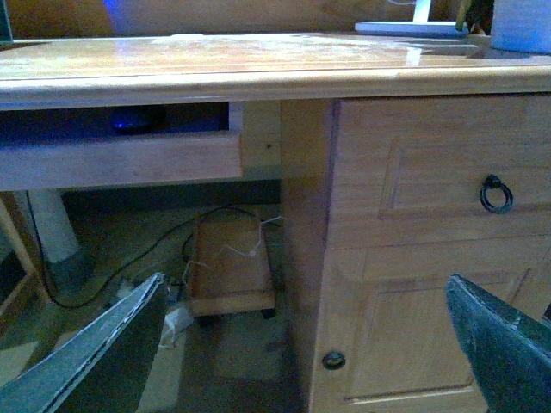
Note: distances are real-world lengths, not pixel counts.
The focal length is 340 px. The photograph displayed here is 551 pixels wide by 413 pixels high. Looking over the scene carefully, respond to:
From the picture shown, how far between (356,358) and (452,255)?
25.1 centimetres

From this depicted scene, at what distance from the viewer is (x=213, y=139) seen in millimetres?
351

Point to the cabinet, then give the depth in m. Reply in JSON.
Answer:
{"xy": [413, 258], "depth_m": 0.471}

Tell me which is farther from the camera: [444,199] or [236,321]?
[236,321]

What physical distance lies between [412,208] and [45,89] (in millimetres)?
408

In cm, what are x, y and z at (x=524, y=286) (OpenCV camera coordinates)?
(38.4, 11.8, 52.3)

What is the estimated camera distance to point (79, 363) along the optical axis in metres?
0.07

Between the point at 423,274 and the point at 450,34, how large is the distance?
437mm

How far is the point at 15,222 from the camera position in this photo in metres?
1.05

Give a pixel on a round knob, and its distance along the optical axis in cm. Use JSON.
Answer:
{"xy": [333, 359], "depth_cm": 58.9}

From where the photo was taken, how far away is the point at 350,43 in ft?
1.77

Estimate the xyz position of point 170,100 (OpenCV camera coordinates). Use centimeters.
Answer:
(-9.8, -10.2, 31.6)

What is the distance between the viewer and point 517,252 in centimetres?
47.9

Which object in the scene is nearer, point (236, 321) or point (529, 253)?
point (529, 253)

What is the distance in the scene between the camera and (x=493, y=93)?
1.144ft

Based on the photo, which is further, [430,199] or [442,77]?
[430,199]

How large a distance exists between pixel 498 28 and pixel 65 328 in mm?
1352

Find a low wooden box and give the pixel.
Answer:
(231,267)

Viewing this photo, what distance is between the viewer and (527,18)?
0.40 meters

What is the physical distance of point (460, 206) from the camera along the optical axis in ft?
1.39
